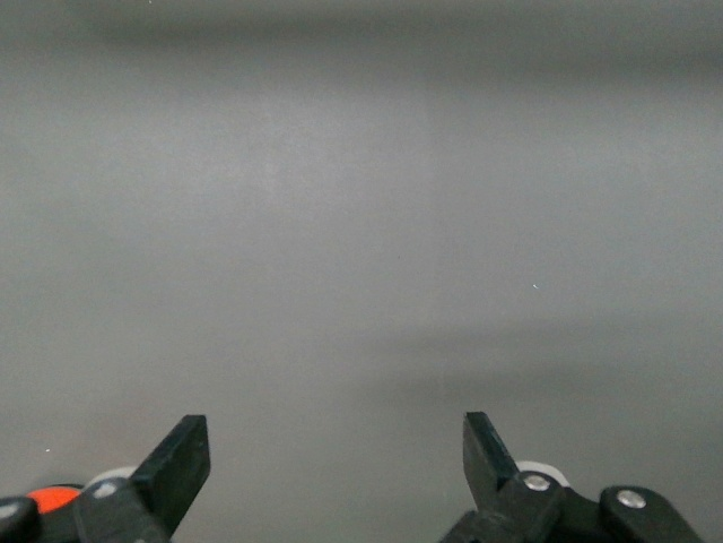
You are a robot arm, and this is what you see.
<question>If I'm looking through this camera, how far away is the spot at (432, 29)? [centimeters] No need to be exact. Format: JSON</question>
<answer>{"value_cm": 56}</answer>
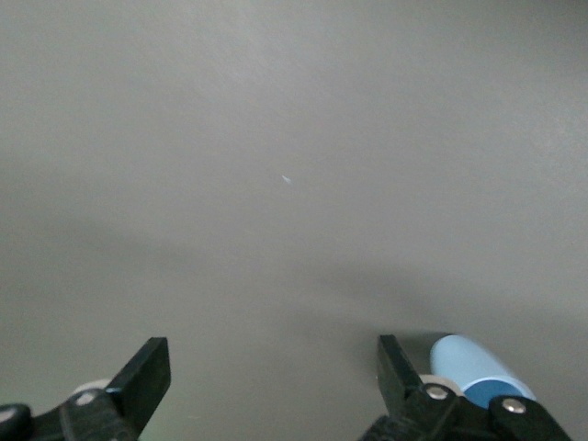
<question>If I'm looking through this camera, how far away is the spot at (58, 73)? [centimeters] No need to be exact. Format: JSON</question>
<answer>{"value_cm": 41}</answer>
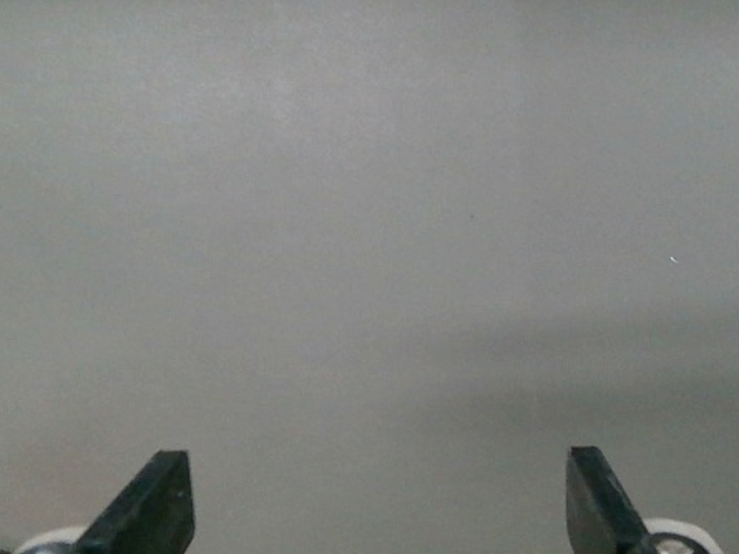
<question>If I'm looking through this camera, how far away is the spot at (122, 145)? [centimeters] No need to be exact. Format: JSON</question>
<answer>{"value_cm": 60}</answer>
